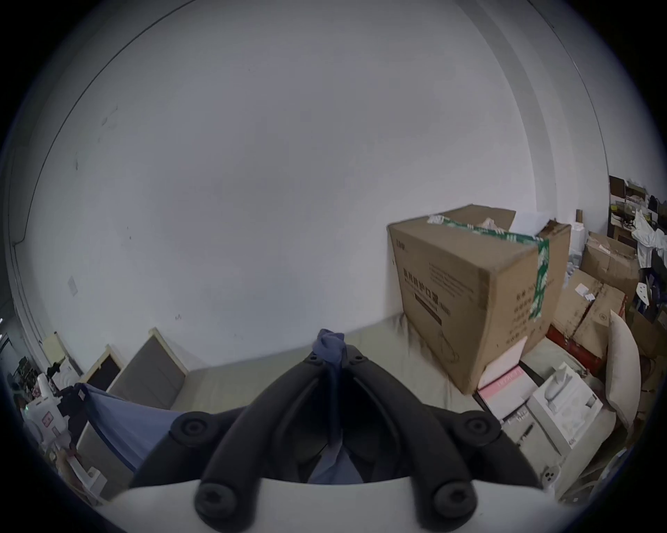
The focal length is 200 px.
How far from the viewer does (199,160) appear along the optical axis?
66.8cm

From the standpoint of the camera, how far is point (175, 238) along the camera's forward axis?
765mm

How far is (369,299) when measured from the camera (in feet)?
3.280

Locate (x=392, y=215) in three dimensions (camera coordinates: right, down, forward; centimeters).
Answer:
(27.2, -23.6, 86.1)

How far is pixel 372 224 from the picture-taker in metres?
0.869

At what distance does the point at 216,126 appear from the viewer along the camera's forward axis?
0.624m

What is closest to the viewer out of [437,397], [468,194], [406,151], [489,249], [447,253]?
[489,249]

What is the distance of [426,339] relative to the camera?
0.792 meters

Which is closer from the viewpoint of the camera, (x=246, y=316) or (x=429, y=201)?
(x=429, y=201)

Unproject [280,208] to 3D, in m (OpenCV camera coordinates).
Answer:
(-0.226, -0.249, 0.796)

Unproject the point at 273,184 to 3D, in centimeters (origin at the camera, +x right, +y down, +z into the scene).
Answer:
(-24.9, -34.8, 75.8)

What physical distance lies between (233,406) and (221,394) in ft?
0.477

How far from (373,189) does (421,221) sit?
0.855ft

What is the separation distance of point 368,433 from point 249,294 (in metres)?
0.945

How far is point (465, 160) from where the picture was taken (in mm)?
778

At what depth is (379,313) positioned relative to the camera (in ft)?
3.397

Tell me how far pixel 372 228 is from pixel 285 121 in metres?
0.614

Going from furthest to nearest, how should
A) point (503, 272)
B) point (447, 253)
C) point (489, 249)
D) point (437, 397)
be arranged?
point (437, 397), point (447, 253), point (489, 249), point (503, 272)

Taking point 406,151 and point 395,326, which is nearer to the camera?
point 406,151

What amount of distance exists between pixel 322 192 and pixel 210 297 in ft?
2.489

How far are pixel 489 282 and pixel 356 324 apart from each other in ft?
2.555

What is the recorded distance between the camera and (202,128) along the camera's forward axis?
0.614 meters

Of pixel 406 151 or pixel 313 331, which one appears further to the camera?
pixel 313 331
